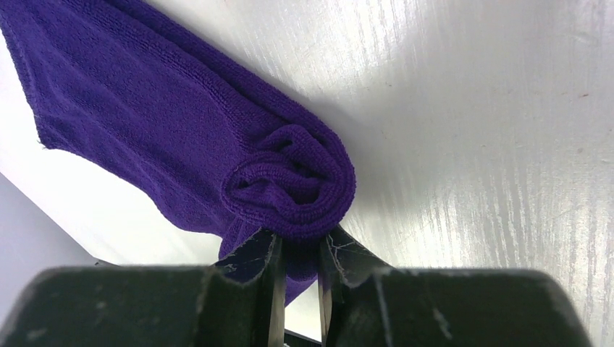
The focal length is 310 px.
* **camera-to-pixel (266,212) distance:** 11.9 centimeters
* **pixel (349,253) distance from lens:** 8.7 centimeters
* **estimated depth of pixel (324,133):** 12.5 centimeters
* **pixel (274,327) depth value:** 7.1 centimeters
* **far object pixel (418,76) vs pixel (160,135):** pixel (160,135)
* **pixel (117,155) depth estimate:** 21.5 centimeters
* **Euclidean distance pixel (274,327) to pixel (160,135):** 14.0 centimeters
